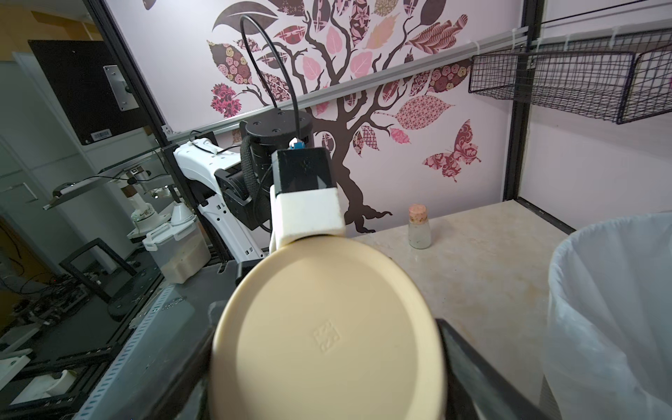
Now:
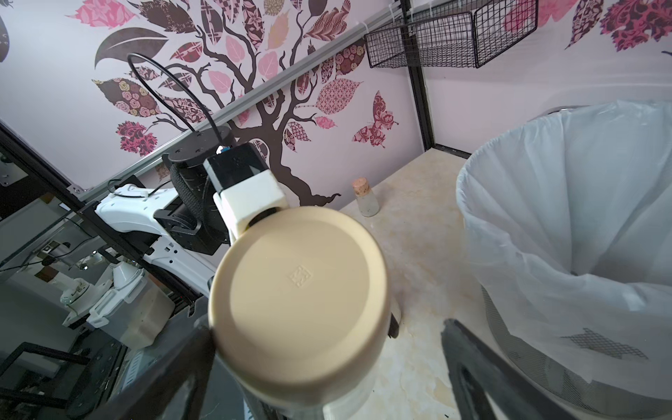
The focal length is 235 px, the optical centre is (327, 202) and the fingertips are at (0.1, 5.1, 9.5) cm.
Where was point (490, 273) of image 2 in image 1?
[580, 394]
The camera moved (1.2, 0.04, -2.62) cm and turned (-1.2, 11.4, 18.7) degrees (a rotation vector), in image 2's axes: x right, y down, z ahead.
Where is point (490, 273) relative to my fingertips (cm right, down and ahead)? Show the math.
Same point in image 1: (580, 394)
Lens distortion: small, but non-square pixels can throw off triangulation
Estimated depth ~ 23.1 cm
Right of the camera ~ 16.1 cm
Down from the camera ~ 6.5 cm
From the fingertips = (right, down, depth) - fingertips = (16.1, 6.5, 23.1) - (0.1, 5.1, 9.5) = (16.0, 1.4, 13.6) cm
Is that point where the fingertips would close? no
